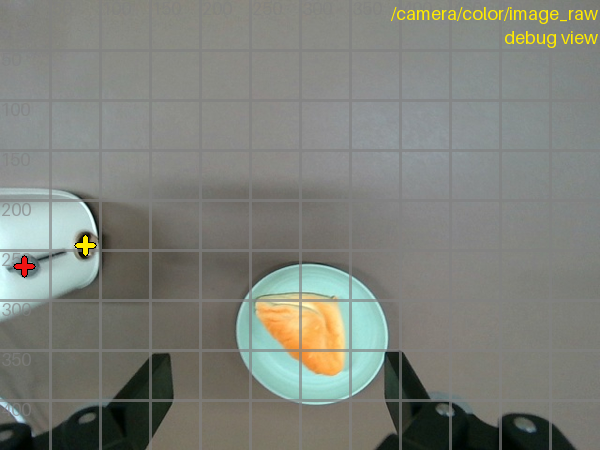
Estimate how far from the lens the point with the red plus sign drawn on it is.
roughly 36.4 cm
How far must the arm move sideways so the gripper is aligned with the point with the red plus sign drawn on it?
27.6 cm to the left
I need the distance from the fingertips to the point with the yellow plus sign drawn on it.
roughly 41.6 cm
